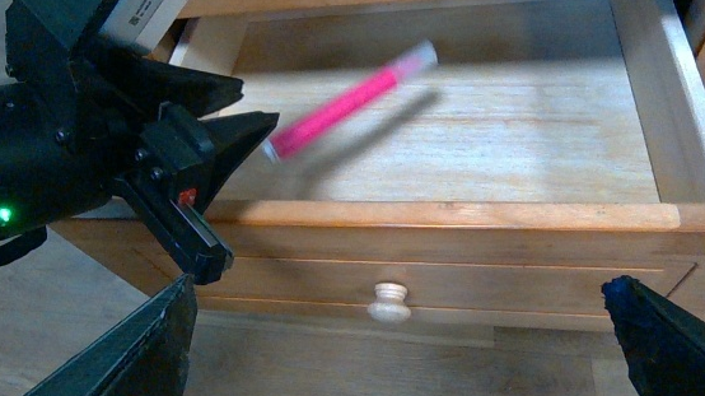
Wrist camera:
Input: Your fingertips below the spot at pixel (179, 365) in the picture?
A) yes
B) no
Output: B) no
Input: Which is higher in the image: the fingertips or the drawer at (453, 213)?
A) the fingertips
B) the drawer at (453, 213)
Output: B) the drawer at (453, 213)
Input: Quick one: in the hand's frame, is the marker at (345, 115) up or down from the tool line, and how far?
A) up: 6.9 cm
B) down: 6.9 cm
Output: B) down: 6.9 cm
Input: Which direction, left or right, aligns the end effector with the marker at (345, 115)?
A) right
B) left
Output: B) left
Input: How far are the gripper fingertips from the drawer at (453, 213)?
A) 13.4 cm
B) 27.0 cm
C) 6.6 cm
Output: A) 13.4 cm
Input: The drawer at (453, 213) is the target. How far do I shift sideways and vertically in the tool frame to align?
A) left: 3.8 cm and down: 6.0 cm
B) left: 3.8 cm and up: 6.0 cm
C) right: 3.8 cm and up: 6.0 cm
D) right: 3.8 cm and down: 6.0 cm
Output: D) right: 3.8 cm and down: 6.0 cm
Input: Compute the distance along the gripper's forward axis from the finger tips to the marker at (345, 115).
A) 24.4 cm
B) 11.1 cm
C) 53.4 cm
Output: A) 24.4 cm
